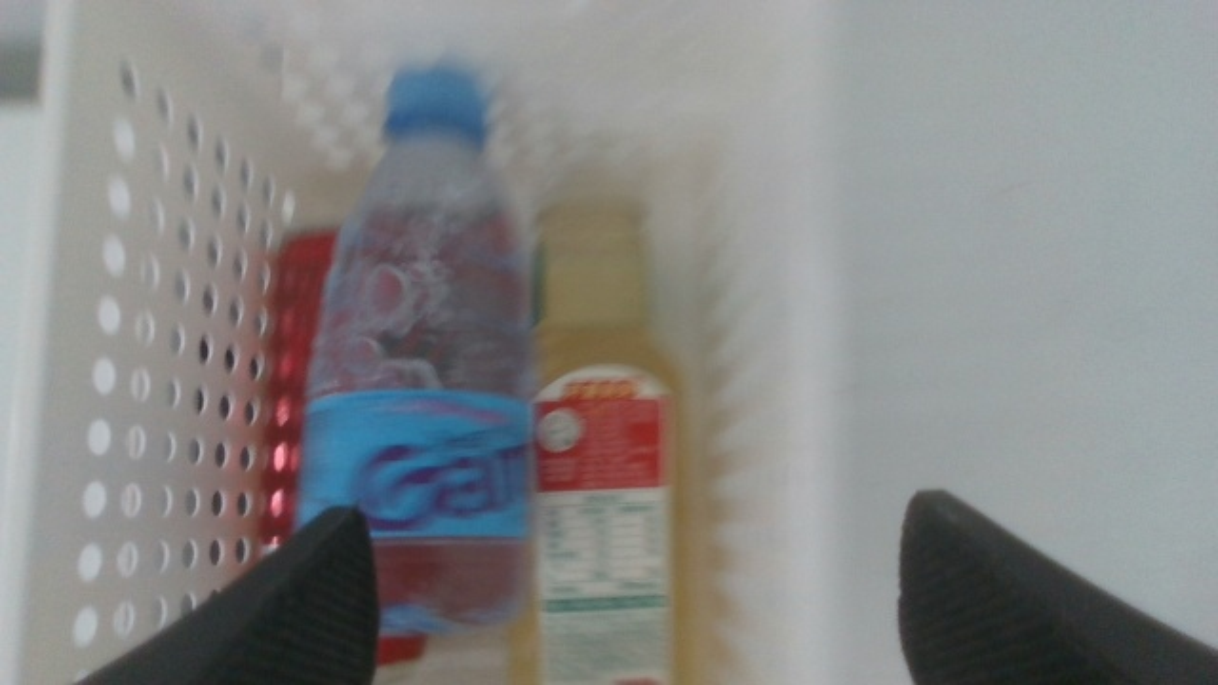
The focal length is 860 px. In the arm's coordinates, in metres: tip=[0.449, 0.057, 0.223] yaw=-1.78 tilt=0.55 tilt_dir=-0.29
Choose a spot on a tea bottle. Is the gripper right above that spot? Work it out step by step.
Tea bottle: at (608, 474)
Going straight down, the gripper lands at: (605, 534)
Offset right in the image ≈ 0.001 m
Offset up in the image ≈ 0.018 m
Image right, in the arm's axes = (cos(yaw), sin(yaw)) = (cos(-1.78), sin(-1.78)) = (-0.208, -0.978)
Image up, in the arm's axes = (-sin(yaw), cos(yaw)) = (0.978, -0.208)
Move = offset right × image right + offset up × image up = 0.001 × (-0.208, -0.978) + 0.018 × (0.978, -0.208) = (0.017, -0.005) m
Target = tip + move = (0.449, 0.057) + (0.017, -0.005) = (0.466, 0.052) m
Distance to move = √(0.017² + (-0.005)²) = 0.018 m
Lined up (within 0.02 m)? 0.018 < 0.02, so yes
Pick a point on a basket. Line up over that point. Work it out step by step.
Basket: at (115, 381)
Going straight down, the gripper lands at: (605, 534)
Offset right in the image ≈ -0.125 m
Offset up in the image ≈ 0.043 m
Image right, in the arm's axes = (cos(yaw), sin(yaw)) = (cos(-1.78), sin(-1.78)) = (-0.208, -0.978)
Image up, in the arm's axes = (-sin(yaw), cos(yaw)) = (0.978, -0.208)
Move = offset right × image right + offset up × image up = -0.125 × (-0.208, -0.978) + 0.043 × (0.978, -0.208) = (0.068, 0.113) m
Target = tip + move = (0.449, 0.057) + (0.068, 0.113) = (0.517, 0.170) m
Distance to move = √(0.068² + 0.113²) = 0.132 m
Already lined up (within 0.02 m)? 0.132 ≥ 0.02, so no
